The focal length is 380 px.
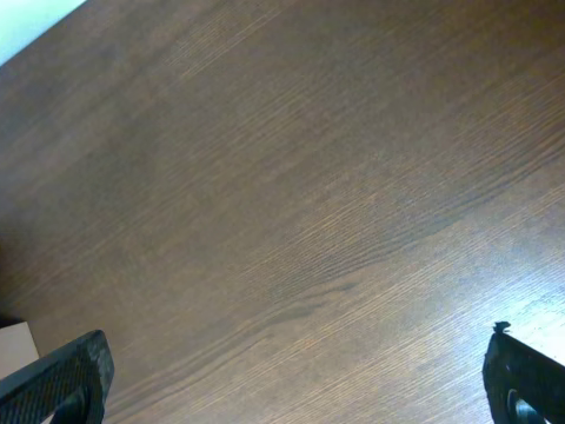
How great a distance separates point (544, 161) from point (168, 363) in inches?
16.59

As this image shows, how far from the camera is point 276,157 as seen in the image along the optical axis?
1.280 ft

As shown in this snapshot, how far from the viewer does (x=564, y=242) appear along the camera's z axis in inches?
13.36

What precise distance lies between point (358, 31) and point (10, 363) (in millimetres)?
489

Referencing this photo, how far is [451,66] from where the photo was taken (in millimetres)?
362

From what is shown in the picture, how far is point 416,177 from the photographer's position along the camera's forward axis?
0.365 m

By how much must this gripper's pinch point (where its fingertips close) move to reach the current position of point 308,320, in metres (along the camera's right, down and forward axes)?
(0.023, 0.073, 0.284)

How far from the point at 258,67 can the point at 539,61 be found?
10.76 inches

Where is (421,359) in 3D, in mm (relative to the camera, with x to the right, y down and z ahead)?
(134, 141, 358)

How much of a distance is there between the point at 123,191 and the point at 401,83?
12.26 inches

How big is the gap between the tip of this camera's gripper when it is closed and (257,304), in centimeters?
30.1

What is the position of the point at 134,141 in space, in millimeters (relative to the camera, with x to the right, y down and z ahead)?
(-159, -76, 418)

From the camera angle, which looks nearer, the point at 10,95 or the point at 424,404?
the point at 424,404

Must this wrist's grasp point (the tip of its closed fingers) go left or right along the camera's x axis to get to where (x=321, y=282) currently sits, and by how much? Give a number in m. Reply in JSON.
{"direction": "right", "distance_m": 0.036}

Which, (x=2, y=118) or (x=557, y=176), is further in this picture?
(x=2, y=118)

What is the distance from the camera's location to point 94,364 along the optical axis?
9.0 centimetres

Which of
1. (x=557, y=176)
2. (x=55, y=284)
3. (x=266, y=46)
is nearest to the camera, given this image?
(x=557, y=176)

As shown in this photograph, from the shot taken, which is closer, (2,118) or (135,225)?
(135,225)

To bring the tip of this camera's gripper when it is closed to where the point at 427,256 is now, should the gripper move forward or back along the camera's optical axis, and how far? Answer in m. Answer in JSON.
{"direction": "forward", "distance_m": 0.266}

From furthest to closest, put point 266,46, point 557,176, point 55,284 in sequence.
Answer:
1. point 55,284
2. point 266,46
3. point 557,176

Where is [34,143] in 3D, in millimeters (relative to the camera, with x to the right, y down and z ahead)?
(-279, -78, 439)

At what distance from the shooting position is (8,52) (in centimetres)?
44.5

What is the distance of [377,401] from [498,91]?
12.60 inches

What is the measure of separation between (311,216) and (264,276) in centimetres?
7.7

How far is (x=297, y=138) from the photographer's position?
387 millimetres

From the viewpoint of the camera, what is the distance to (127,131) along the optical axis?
0.420m

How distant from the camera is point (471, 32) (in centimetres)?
36.0
